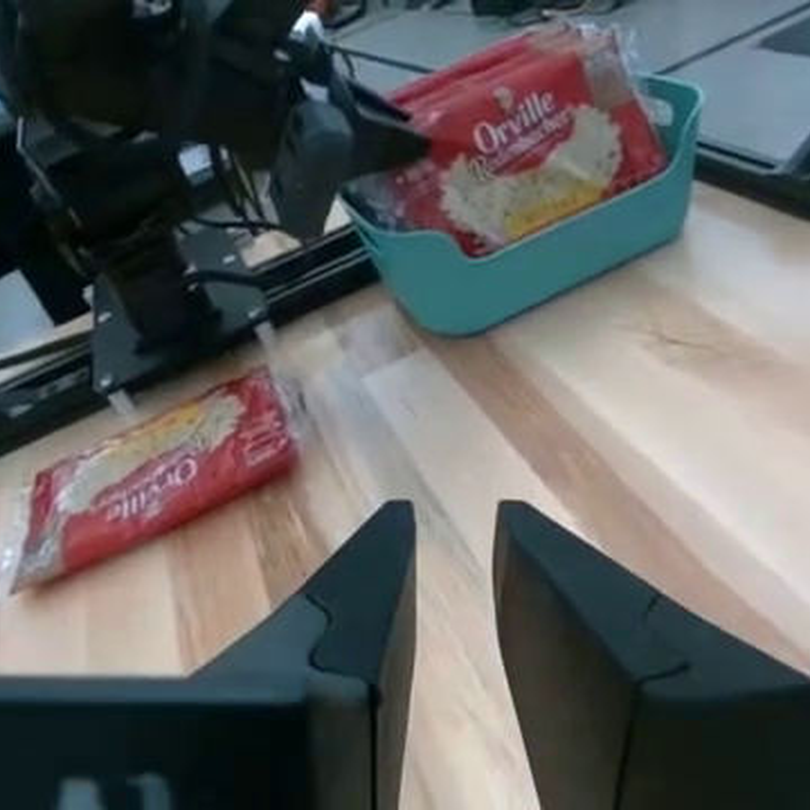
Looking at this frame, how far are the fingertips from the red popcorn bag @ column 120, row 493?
322 millimetres
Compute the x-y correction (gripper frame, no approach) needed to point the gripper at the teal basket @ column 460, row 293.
right: 28 millimetres and down: 27 millimetres
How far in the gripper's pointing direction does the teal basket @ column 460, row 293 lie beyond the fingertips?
307 millimetres
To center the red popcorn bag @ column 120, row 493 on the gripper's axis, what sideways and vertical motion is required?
left: 155 millimetres and down: 124 millimetres
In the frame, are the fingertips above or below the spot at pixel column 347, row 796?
above
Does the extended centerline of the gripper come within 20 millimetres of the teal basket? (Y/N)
N
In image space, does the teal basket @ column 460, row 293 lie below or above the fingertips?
above
